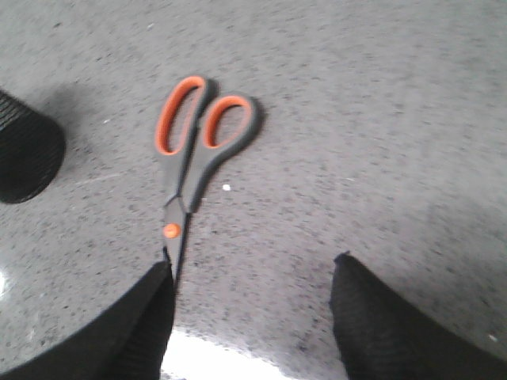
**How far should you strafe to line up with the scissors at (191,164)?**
Left: 4.4 centimetres

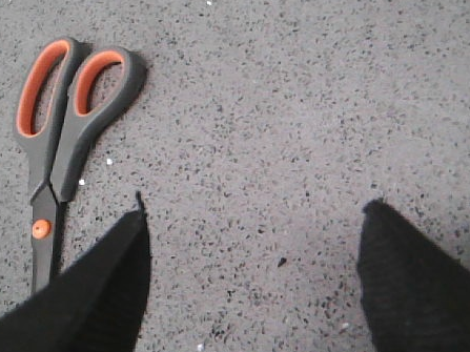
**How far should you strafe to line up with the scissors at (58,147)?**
Left: 11.1 centimetres

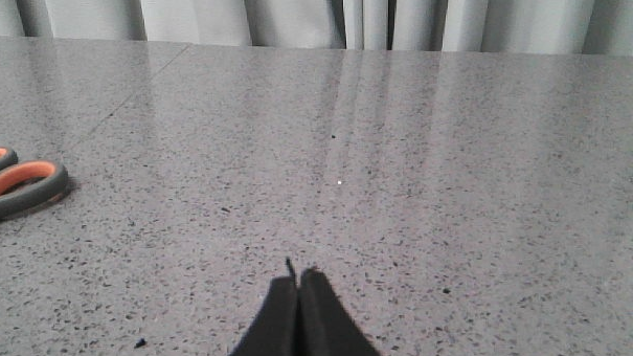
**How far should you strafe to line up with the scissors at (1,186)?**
Left: 17.1 centimetres

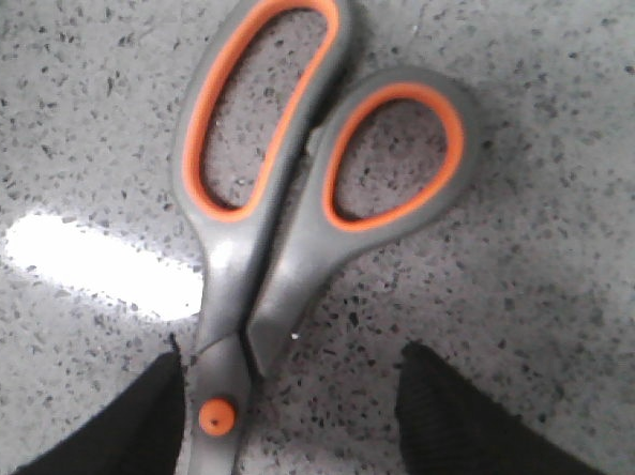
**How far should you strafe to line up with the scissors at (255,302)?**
Left: 1.2 centimetres

